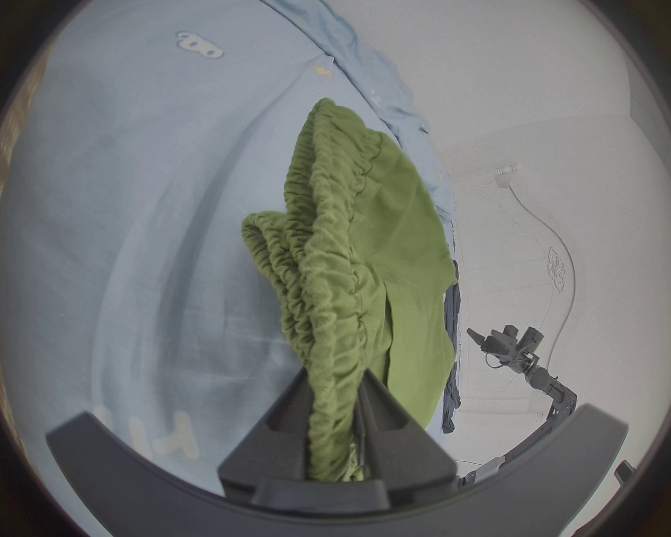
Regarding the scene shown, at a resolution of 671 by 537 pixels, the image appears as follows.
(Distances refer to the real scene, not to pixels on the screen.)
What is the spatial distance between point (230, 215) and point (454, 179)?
152.9 cm

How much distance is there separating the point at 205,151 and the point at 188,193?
0.028 meters

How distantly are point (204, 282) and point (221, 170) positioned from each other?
2.39 inches

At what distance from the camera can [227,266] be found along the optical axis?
0.267ft

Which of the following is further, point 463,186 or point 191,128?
point 463,186

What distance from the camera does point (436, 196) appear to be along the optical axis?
57.8 centimetres

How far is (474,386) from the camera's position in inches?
25.56

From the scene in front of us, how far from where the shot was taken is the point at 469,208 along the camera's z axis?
94.3 centimetres

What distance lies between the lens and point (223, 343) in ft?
0.241

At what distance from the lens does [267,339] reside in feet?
0.301

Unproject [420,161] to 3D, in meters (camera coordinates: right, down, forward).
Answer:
(0.255, -0.319, 0.459)

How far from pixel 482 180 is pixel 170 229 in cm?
146.3

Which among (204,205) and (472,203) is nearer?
(204,205)

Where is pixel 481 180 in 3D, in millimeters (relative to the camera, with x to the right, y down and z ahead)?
(965, -580, 919)

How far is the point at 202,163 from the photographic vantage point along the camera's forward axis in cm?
7.2

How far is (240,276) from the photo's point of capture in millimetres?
86

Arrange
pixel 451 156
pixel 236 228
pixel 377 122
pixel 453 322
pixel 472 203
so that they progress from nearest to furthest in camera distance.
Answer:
pixel 236 228 → pixel 377 122 → pixel 453 322 → pixel 472 203 → pixel 451 156

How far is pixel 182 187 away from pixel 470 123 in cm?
186.8

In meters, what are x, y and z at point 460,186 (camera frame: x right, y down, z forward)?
(0.853, -0.559, 1.013)

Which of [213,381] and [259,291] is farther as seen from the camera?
[259,291]

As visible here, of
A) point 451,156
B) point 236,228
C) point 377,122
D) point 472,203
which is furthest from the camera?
point 451,156

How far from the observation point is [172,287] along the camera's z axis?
60mm

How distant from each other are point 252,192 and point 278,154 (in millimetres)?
42
